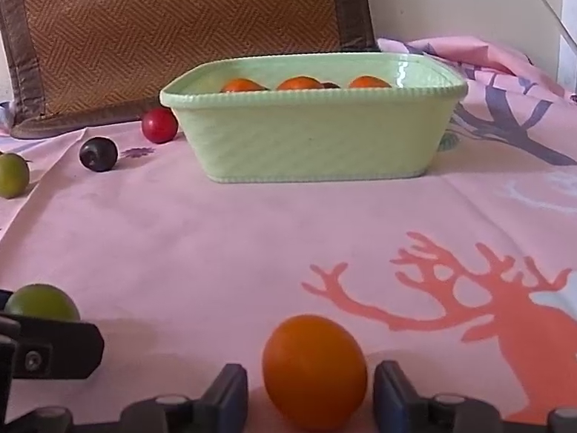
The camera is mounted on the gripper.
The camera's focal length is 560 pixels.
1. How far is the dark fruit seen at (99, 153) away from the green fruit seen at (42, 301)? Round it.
19 cm.
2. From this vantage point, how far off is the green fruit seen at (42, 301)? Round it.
17 cm.
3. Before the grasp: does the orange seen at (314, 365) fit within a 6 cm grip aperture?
Yes.
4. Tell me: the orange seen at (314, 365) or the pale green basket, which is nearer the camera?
The orange.
